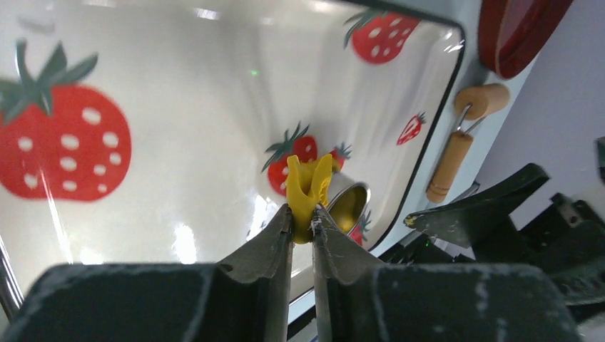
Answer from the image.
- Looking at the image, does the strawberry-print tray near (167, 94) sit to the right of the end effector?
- No.
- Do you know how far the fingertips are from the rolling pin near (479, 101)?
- Approximately 318mm.
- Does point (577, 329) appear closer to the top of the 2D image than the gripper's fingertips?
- No.
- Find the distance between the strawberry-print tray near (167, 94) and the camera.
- Approximately 133mm.
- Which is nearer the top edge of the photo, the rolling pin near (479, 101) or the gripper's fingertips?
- The rolling pin near (479, 101).
